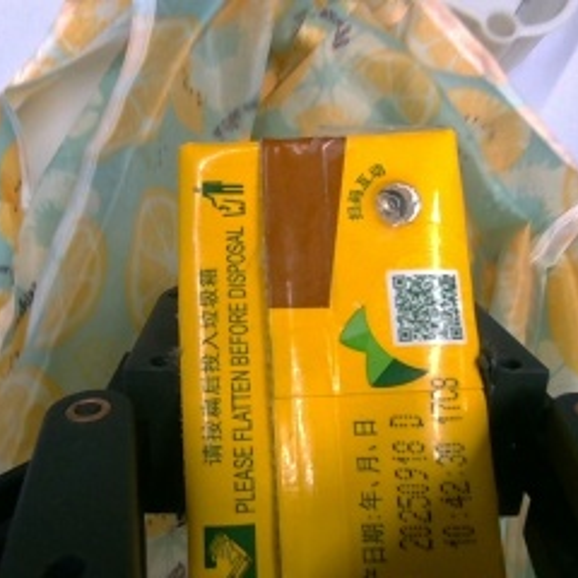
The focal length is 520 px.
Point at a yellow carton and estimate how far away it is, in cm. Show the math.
Pixel: (338, 451)
Edges: (180, 368), (479, 352)
Apparent span = √((479 - 180)² + (368 - 352)²) = 299 px
Actual span ≈ 4.3 cm
Distance = focal length · actual span / apparent span = 520 · 4.3 / 299 = 7.5 cm
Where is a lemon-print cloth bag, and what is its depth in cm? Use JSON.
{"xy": [152, 75], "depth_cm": 14.7}
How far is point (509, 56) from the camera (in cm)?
22.9
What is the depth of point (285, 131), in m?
0.192
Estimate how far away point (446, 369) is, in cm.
7.4
